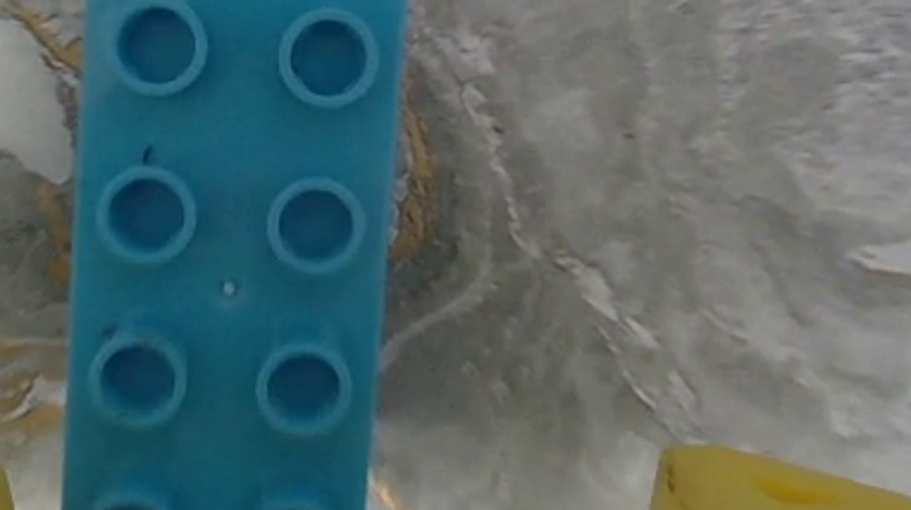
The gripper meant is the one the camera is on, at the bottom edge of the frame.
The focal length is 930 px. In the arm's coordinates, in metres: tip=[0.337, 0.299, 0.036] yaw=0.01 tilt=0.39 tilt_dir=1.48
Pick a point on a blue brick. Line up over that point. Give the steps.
Blue brick: pixel (237, 277)
Going straight down, the gripper lands at: (333, 498)
Error right in the image ≈ -0.009 m
Error up in the image ≈ 0.023 m
Image right, in the arm's axes = (cos(yaw), sin(yaw)) = (cos(0.01), sin(0.01)) = (1.000, 0.010)
Image up, in the arm's axes = (-sin(yaw), cos(yaw)) = (-0.010, 1.000)
Move = error right * image right + error up * image up = -0.009 * (1.000, 0.010) + 0.023 * (-0.010, 1.000) = (-0.009, 0.023) m
New position = tip + move = (0.337, 0.299) + (-0.009, 0.023) = (0.328, 0.322) m
Distance to move = sqrt((-0.009)^2 + 0.023^2) = 0.025 m
Lined up before moving (within 0.02 m)? 0.025 >= 0.02, so no
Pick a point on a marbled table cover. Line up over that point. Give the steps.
Marbled table cover: pixel (797, 3)
Going straight down, the gripper lands at: (333, 498)
Error right in the image ≈ 0.059 m
Error up in the image ≈ 0.050 m
Image right, in the arm's axes = (cos(yaw), sin(yaw)) = (cos(0.01), sin(0.01)) = (1.000, 0.010)
Image up, in the arm's axes = (-sin(yaw), cos(yaw)) = (-0.010, 1.000)
Move = error right * image right + error up * image up = 0.059 * (1.000, 0.010) + 0.050 * (-0.010, 1.000) = (0.058, 0.051) m
New position = tip + move = (0.337, 0.299) + (0.058, 0.051) = (0.395, 0.350) m
Distance to move = sqrt(0.058^2 + 0.051^2) = 0.077 m
Lined up before moving (within 0.02 m)? 0.077 >= 0.02, so no
